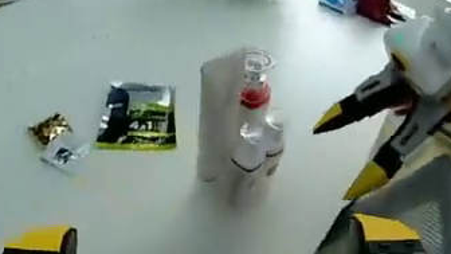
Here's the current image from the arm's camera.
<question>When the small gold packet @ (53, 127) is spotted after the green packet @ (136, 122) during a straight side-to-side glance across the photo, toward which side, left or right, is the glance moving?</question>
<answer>left</answer>
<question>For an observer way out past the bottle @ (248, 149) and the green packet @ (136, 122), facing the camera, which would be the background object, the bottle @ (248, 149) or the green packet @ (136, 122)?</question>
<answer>the bottle</answer>
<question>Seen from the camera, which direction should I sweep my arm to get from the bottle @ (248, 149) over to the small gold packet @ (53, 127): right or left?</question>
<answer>left</answer>
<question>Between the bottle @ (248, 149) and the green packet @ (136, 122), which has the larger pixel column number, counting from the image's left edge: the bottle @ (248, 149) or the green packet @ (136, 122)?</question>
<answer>the bottle</answer>
